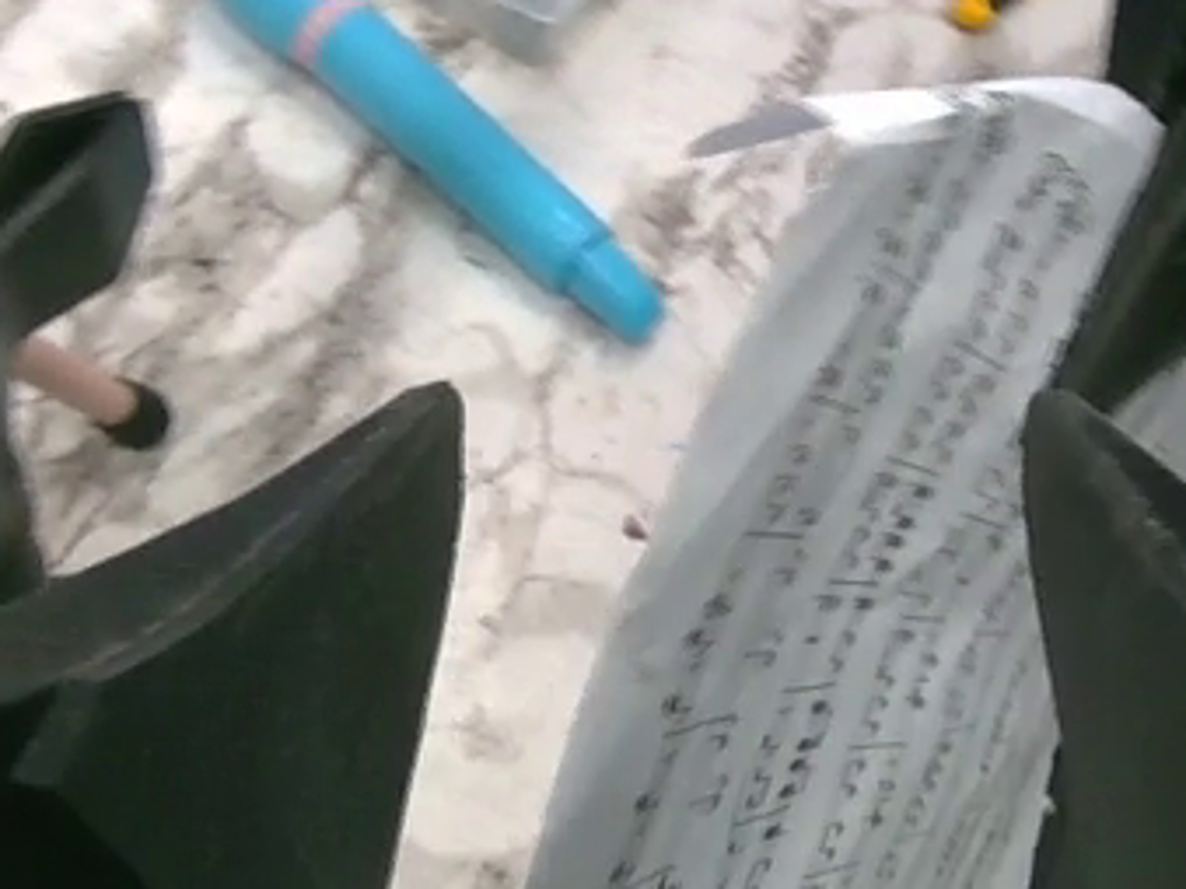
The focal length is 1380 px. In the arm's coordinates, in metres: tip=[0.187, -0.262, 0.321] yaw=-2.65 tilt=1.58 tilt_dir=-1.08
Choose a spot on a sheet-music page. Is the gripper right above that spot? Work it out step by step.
Sheet-music page: at (778, 876)
Where the gripper would land: (697, 503)
Offset right in the image ≈ 0.037 m
Offset up in the image ≈ -0.016 m
Image right, in the arm's axes = (cos(yaw), sin(yaw)) = (cos(-2.65), sin(-2.65)) = (-0.882, -0.472)
Image up, in the arm's axes = (-sin(yaw), cos(yaw)) = (0.472, -0.882)
Move = offset right * image right + offset up * image up = 0.037 * (-0.882, -0.472) + (-0.016) * (0.472, -0.882) = (-0.040, -0.003) m
New position = tip + move = (0.187, -0.262) + (-0.040, -0.003) = (0.147, -0.265) m
Length of the move = sqrt((-0.040)^2 + (-0.003)^2) = 0.040 m
Lined up (within 0.02 m)? 0.040 >= 0.02, so no
